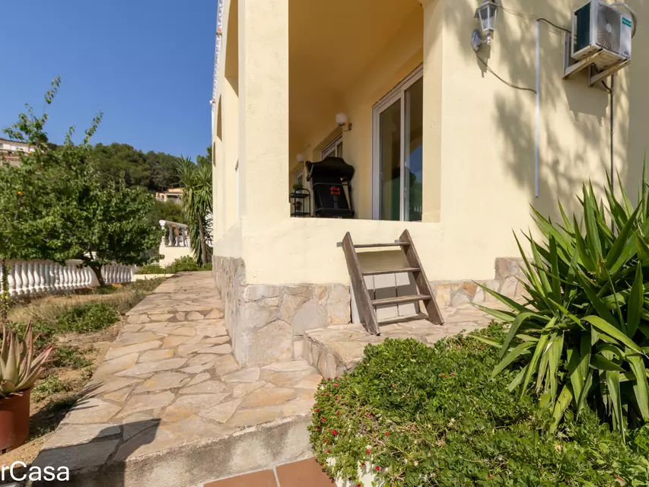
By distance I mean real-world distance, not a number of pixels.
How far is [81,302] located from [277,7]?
19.8 ft

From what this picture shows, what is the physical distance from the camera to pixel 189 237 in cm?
1502

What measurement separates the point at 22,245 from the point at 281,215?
588 cm

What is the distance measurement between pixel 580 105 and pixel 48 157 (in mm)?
8176

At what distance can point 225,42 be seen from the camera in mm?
4382

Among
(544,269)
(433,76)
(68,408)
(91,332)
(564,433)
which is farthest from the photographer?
(91,332)

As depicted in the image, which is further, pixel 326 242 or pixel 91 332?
pixel 91 332

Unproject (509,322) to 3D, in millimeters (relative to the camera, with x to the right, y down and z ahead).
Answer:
(1111, 475, 2031)

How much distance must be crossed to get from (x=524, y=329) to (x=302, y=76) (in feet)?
17.1

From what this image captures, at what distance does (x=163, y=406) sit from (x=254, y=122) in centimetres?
222

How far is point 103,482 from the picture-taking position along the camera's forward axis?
1.50 metres

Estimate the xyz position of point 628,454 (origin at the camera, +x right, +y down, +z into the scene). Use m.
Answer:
(1.15, 0.80, 1.30)

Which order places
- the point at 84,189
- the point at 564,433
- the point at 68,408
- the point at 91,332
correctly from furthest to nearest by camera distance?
1. the point at 84,189
2. the point at 91,332
3. the point at 68,408
4. the point at 564,433

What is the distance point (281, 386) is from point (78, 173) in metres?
8.18

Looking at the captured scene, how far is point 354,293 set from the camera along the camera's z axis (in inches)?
117

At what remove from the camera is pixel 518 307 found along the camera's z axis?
2028 millimetres

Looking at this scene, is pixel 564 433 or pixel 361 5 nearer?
pixel 564 433

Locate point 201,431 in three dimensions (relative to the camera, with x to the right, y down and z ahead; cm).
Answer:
(-69, 105, 179)

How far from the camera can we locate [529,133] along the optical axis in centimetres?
377

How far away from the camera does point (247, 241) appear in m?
2.69

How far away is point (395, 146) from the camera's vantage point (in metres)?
5.13

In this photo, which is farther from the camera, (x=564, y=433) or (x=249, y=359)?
(x=249, y=359)

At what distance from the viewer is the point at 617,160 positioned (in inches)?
170
